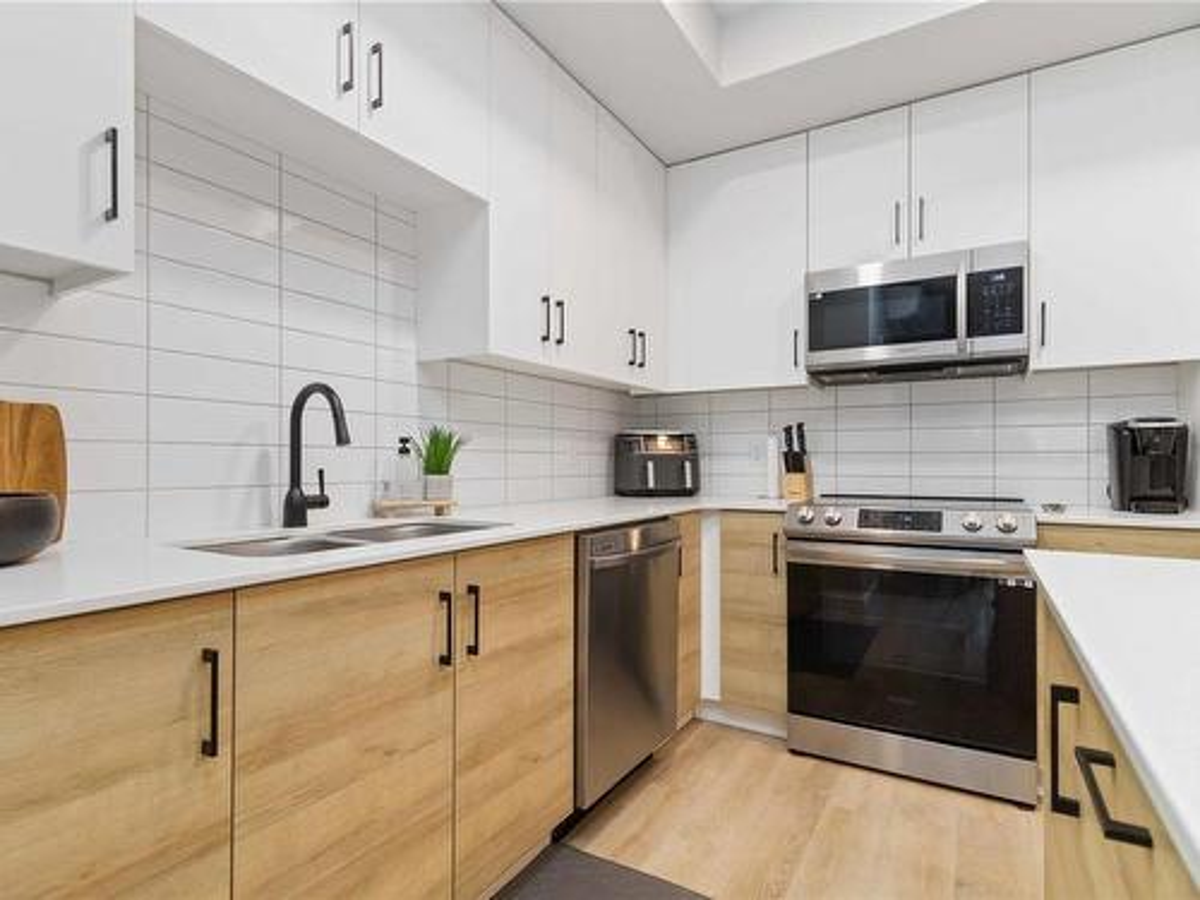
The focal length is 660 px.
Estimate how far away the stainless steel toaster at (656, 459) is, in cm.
288.5
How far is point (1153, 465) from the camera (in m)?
2.088
